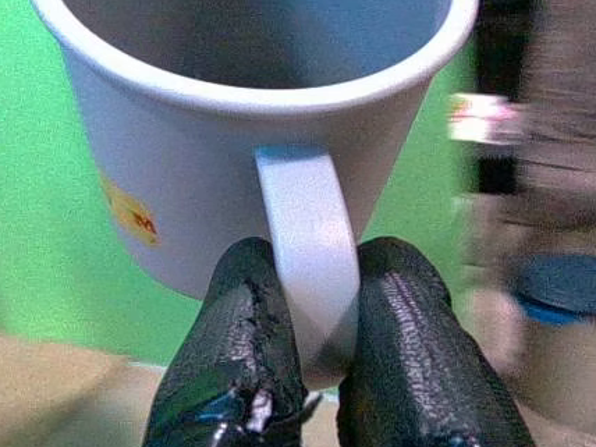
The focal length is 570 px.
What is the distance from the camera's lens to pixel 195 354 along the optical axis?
0.065m

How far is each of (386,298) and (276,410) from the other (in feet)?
0.067

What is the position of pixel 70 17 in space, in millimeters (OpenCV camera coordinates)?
(-35, -32, 84)

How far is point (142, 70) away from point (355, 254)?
40 mm

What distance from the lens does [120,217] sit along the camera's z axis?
132mm

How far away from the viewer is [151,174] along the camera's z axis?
10.3 centimetres

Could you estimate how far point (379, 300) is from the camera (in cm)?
7.3

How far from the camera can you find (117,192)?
122 millimetres

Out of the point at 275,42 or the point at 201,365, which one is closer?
the point at 201,365

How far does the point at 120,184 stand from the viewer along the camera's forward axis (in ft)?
0.380

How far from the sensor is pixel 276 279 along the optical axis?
0.075 meters

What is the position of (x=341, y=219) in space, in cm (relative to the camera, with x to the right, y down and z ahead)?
(0.6, -0.1, 8.0)

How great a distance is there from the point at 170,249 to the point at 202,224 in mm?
18

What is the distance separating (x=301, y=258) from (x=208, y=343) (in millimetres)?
18

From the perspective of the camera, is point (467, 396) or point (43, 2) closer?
point (467, 396)

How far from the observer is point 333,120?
0.273ft

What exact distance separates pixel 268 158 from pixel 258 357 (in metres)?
0.032

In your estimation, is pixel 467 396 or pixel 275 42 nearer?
pixel 467 396

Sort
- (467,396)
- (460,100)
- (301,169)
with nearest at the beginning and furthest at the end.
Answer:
(467,396) → (301,169) → (460,100)

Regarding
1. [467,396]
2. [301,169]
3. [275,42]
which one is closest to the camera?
[467,396]

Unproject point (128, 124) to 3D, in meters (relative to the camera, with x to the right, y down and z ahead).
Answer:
(-0.028, -0.016, 0.092)

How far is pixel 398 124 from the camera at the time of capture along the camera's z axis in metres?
0.097
